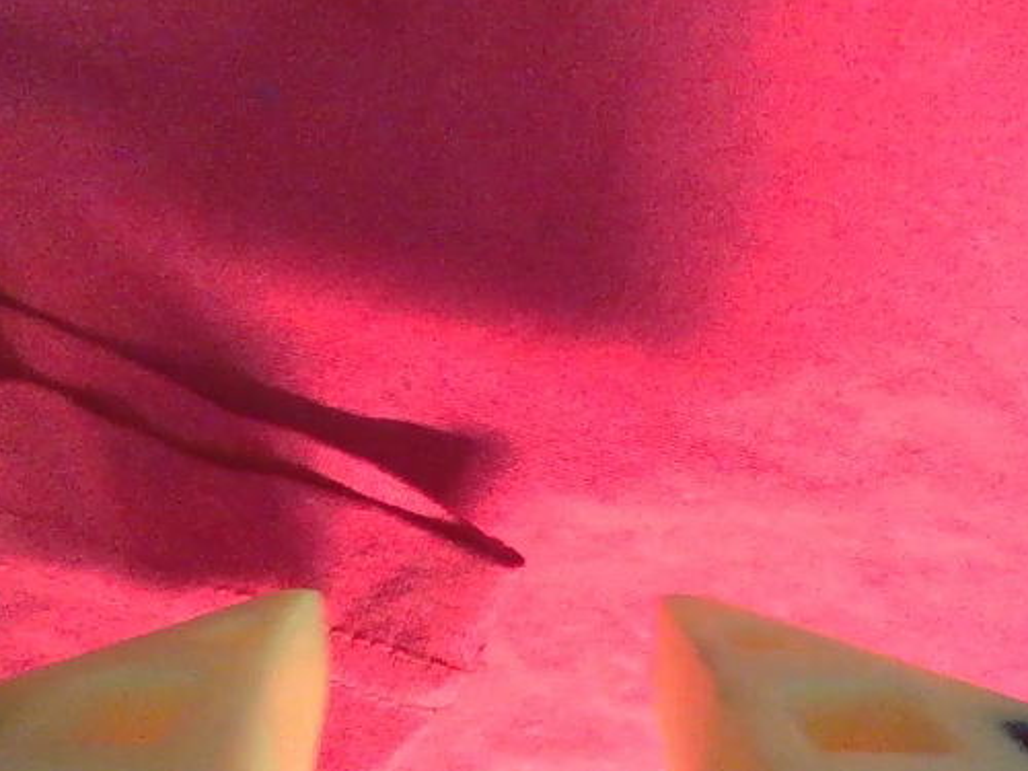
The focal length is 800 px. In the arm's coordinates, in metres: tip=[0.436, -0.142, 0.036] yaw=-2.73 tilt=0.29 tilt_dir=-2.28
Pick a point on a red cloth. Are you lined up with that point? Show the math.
Red cloth: pixel (683, 260)
Going straight down, the gripper lands at: (451, 539)
Gap right in the image ≈ 0.033 m
Gap up in the image ≈ 0.038 m
Image right, in the arm's axes = (cos(yaw), sin(yaw)) = (cos(-2.73), sin(-2.73)) = (-0.916, -0.400)
Image up, in the arm's axes = (-sin(yaw), cos(yaw)) = (0.400, -0.916)
Move = gap right × image right + gap up × image up = 0.033 × (-0.916, -0.400) + 0.038 × (0.400, -0.916) = (-0.015, -0.048) m
New position = tip + move = (0.436, -0.142) + (-0.015, -0.048) = (0.421, -0.190) m
Distance to move = √((-0.015)² + (-0.048)²) = 0.050 m
Lined up (within 0.02 m)? 0.050 ≥ 0.02, so no
